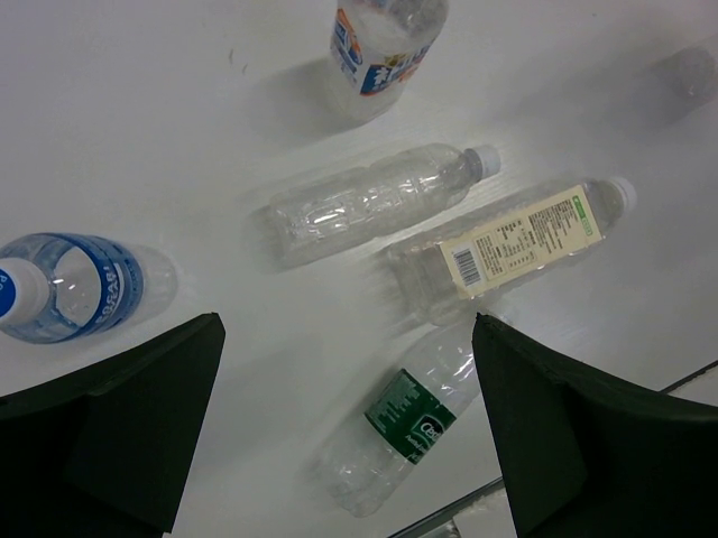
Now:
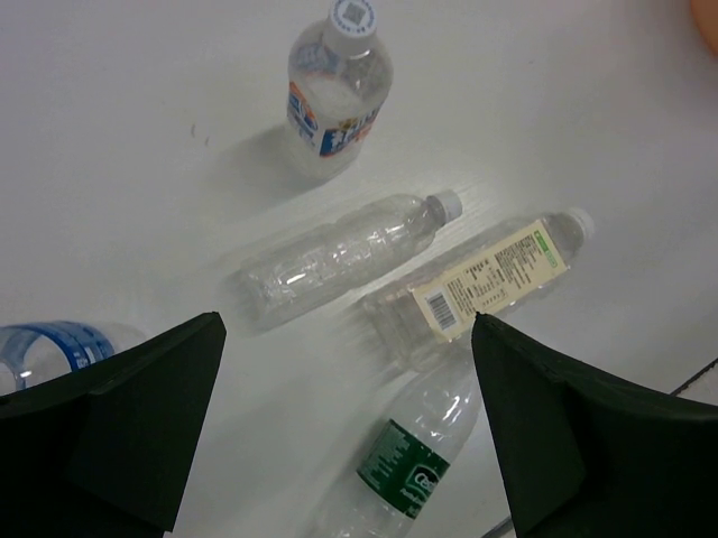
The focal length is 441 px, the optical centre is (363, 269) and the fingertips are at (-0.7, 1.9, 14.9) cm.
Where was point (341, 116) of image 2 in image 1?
[389, 50]
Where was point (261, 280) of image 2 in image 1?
[289, 218]
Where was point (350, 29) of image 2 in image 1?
out of view
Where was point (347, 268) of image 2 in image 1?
[376, 214]
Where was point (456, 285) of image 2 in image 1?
[485, 242]
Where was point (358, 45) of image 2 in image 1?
out of view
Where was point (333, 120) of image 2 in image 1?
[380, 55]
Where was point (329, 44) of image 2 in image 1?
out of view
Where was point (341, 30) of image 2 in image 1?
out of view
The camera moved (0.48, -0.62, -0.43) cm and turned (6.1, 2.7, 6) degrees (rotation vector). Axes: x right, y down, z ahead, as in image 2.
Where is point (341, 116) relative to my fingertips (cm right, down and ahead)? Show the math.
Same point in image 1: (389, 50)
Lens distortion: small, but the parallax is too slight for a reliable depth
Depth by eye ~ 30.8 cm
Right of the camera = (x - centre x) * depth / focal length = (341 - 363) * 30.8 / 441 = -1.5 cm
Down from the camera = (y - centre y) * depth / focal length = (116 - 269) * 30.8 / 441 = -10.7 cm
From the fingertips = (right, down, depth) - fingertips = (-1.5, -10.7, 30.8) - (-0.7, 1.9, 14.9) = (-0.8, -12.6, 15.9) cm
Between the fingers? no
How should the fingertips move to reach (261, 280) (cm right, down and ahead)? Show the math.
Same point in image 1: (289, 218)
Lens distortion: small
With the camera's turn undone = (289, 218) rotated by (-6.1, -2.7, -6) degrees = (265, 274)
Shift in y = 274 - 280 = -6 px, too small to triangulate
Depth by eye ~ 37.8 cm
Right of the camera = (x - centre x) * depth / focal length = (261 - 363) * 37.8 / 441 = -8.7 cm
Down from the camera = (y - centre y) * depth / focal length = (280 - 269) * 37.8 / 441 = 0.9 cm
From the fingertips = (right, down, depth) - fingertips = (-8.7, 0.9, 37.8) - (-0.7, 1.9, 14.9) = (-8.0, -1.0, 22.9) cm
Between the fingers? no
